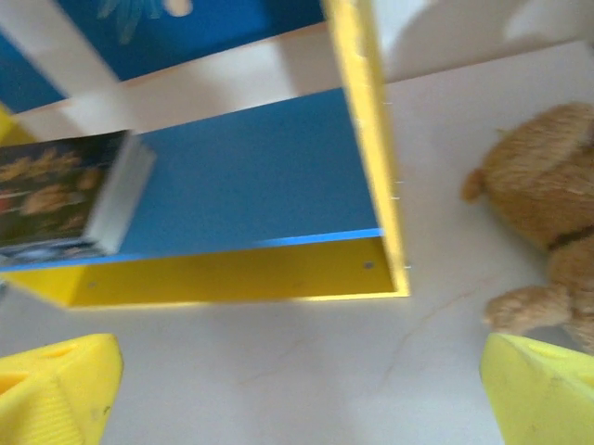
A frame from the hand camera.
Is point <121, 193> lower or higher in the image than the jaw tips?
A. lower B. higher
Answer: B
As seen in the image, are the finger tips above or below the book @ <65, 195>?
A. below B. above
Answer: A
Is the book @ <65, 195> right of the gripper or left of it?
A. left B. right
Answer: A
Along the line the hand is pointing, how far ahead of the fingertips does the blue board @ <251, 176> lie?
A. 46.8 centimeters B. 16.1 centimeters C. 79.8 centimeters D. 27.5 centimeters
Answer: D
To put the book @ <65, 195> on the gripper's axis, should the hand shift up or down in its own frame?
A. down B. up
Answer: A
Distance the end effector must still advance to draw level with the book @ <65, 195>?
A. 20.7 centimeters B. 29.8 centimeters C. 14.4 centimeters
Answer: B
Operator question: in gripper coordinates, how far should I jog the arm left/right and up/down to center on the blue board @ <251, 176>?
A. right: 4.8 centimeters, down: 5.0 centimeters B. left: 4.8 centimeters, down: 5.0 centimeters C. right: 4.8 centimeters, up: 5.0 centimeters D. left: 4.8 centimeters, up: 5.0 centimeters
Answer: B
